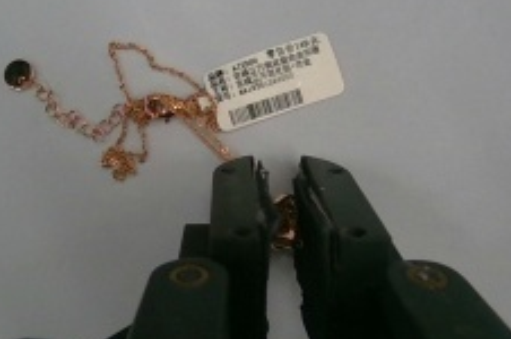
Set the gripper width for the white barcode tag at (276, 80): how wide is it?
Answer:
0.015 m
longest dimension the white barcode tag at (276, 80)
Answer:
0.029 m
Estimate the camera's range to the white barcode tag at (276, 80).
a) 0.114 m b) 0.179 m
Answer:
a
